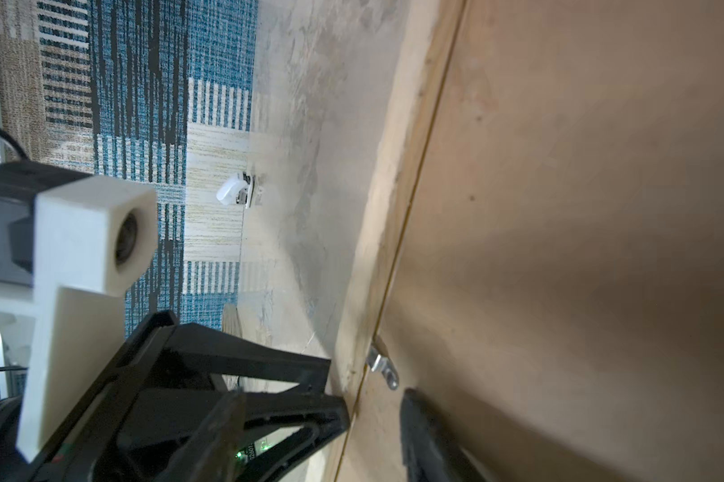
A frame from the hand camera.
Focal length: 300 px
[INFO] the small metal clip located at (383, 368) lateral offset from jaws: 2.5 centimeters right
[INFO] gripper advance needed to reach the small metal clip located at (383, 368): 2.0 centimeters
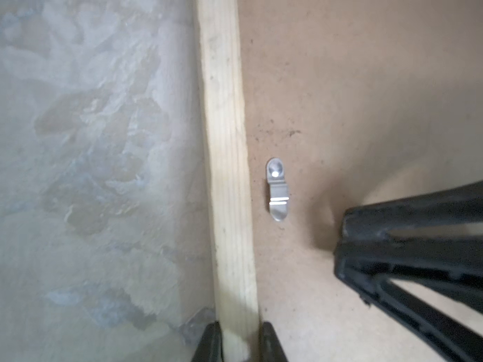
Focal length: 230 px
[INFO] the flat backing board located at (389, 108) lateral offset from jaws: 7.6 centimeters right
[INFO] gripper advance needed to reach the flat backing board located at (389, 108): 6.1 centimeters
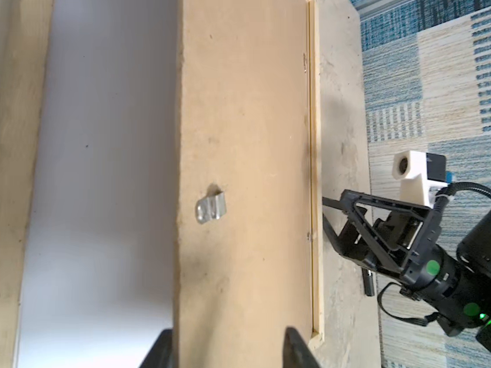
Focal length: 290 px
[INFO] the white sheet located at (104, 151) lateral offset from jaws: 7.9 centimeters left
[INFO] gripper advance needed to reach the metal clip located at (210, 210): 3.1 centimeters
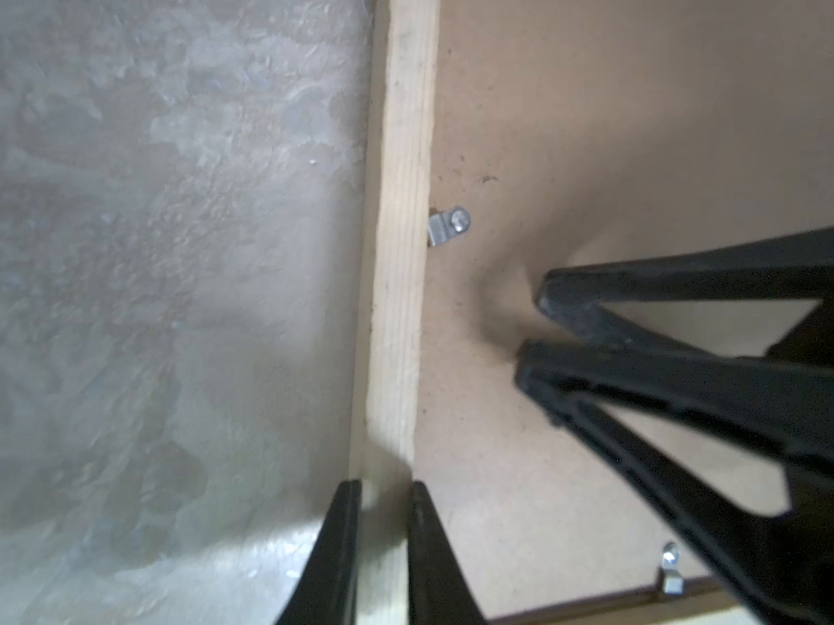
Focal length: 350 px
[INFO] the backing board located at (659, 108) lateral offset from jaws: 10.1 centimeters right
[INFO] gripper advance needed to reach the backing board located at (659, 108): 7.8 centimeters
